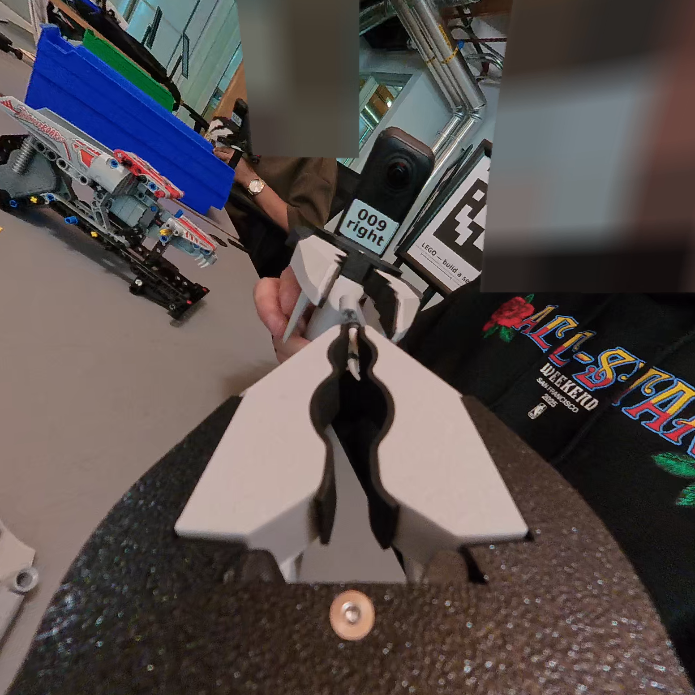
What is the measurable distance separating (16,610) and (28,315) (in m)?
0.18

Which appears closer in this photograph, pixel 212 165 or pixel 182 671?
pixel 182 671

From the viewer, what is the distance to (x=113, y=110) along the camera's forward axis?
0.56 metres

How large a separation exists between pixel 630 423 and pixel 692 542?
7.9 centimetres

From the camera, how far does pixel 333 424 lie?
1.377 ft

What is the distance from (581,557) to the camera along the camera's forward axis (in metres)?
0.06

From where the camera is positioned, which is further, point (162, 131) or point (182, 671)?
point (162, 131)

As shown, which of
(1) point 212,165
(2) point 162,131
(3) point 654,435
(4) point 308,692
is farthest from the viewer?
(1) point 212,165

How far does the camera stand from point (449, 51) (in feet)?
10.50

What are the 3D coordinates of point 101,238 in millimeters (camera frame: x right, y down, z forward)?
(-206, -90, 314)

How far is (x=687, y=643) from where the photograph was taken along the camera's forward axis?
7.40 inches

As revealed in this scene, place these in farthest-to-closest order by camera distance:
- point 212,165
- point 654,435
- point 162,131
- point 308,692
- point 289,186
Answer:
point 289,186, point 212,165, point 162,131, point 654,435, point 308,692

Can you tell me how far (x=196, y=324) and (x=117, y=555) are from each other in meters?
0.31

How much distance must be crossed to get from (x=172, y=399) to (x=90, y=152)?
0.676 ft

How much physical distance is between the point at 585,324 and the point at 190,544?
34.9 centimetres

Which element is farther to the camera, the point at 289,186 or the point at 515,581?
the point at 289,186

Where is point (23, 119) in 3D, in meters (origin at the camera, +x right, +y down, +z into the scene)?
(-0.236, -0.164, 0.278)

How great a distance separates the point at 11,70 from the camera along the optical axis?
0.64 meters

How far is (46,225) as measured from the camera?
32.2 cm

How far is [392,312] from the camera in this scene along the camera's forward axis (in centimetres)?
17.2

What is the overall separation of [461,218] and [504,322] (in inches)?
21.70

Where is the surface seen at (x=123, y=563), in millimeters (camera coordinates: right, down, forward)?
(-37, 36, 58)

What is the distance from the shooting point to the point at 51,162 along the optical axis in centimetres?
29.8
